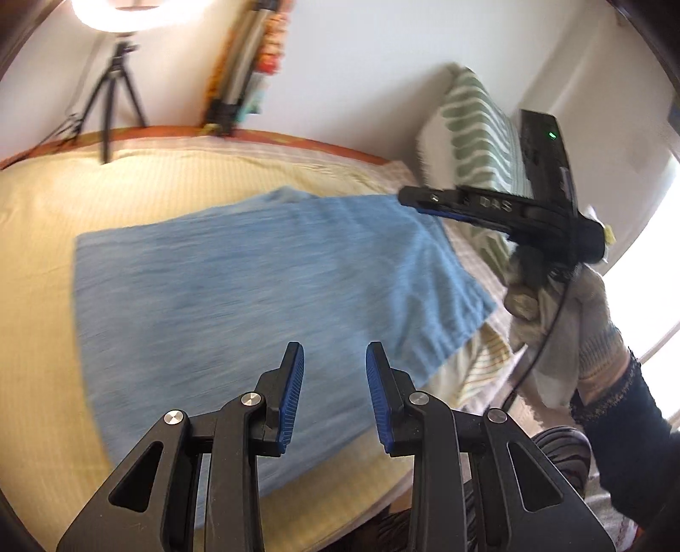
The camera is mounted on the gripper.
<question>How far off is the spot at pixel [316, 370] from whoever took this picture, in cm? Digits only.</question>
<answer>20.9</answer>
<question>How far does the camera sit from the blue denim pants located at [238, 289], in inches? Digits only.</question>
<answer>8.7</answer>
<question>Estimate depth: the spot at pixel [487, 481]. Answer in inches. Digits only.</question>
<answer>1.8</answer>
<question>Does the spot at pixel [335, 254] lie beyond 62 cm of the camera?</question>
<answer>no</answer>
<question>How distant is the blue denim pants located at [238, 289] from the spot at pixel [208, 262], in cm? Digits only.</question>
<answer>3.8</answer>
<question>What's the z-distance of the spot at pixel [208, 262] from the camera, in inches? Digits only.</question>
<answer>8.5</answer>
